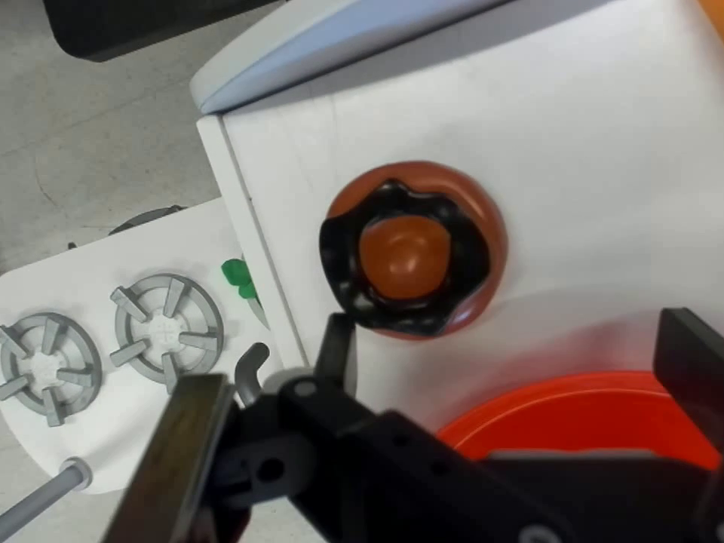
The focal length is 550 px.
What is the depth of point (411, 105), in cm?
19.1
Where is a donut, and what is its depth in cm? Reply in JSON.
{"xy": [414, 249], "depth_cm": 16.7}
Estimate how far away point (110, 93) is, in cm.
108.5
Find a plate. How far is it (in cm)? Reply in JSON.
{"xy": [575, 423], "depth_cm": 19.3}
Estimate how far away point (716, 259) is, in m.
0.182
